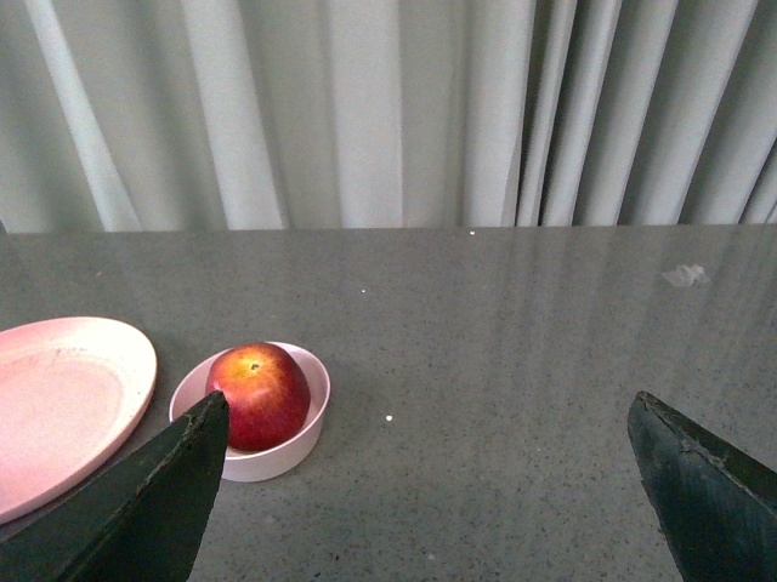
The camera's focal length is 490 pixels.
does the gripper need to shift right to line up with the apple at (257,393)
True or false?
False.
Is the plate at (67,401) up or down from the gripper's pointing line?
down
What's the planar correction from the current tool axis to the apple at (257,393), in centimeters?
left by 10.1 / down by 16.1
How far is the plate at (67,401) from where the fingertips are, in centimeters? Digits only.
43.9
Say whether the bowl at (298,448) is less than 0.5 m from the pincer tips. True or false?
True.
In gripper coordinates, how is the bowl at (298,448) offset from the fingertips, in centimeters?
left by 7.6 / down by 20.5 / forward by 17.6
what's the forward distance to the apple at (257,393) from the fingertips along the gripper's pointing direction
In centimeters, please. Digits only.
18.6
